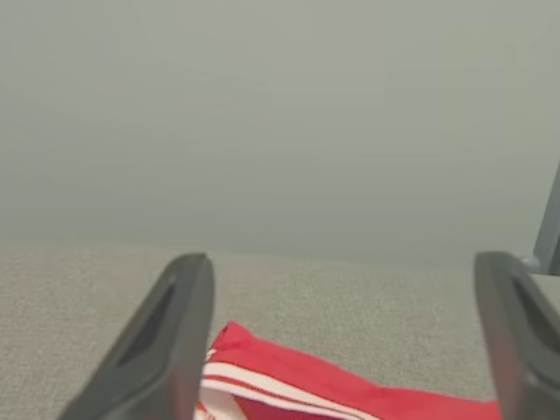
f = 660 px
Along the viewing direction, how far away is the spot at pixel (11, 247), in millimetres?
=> 469 mm
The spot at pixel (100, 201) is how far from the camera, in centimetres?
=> 75.8 cm
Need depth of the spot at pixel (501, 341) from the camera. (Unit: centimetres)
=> 8.9 cm
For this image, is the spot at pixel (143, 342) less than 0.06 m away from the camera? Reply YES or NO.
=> NO
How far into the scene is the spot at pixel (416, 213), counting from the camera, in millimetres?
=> 763 mm
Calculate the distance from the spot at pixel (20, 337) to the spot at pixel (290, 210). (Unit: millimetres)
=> 433 mm
